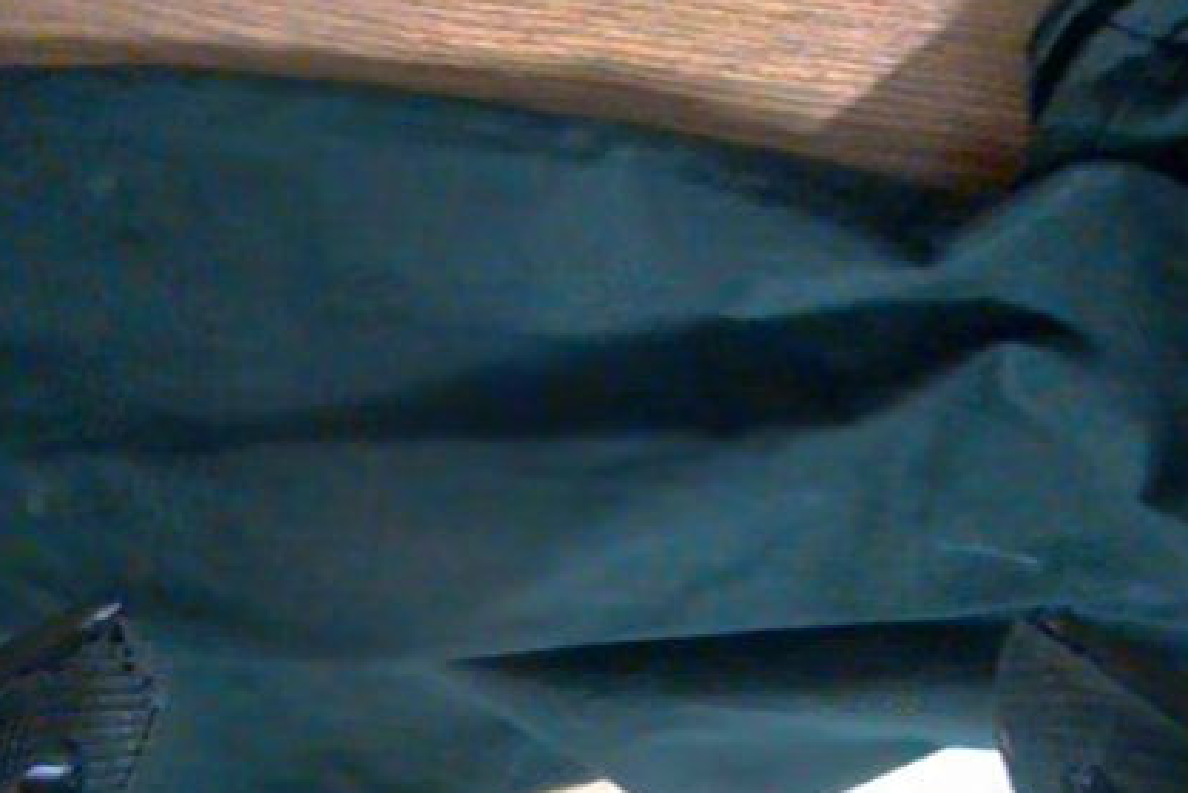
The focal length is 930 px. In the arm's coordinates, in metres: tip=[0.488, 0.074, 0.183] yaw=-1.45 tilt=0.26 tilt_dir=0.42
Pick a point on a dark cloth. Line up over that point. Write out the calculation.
Dark cloth: at (524, 376)
Going straight down, the gripper lands at: (627, 322)
Error right in the image ≈ -0.031 m
Error up in the image ≈ -0.017 m
Image right, in the arm's axes = (cos(yaw), sin(yaw)) = (cos(-1.45), sin(-1.45)) = (0.121, -0.993)
Image up, in the arm's axes = (-sin(yaw), cos(yaw)) = (0.993, 0.121)
Move = error right × image right + error up × image up = -0.031 × (0.121, -0.993) + (-0.017) × (0.993, 0.121) = (-0.021, 0.029) m
Target = tip + move = (0.488, 0.074) + (-0.021, 0.029) = (0.467, 0.103) m
Length of the move = √((-0.021)² + 0.029²) = 0.036 m
Lined up before moving (within 0.02 m)? 0.036 ≥ 0.02, so no
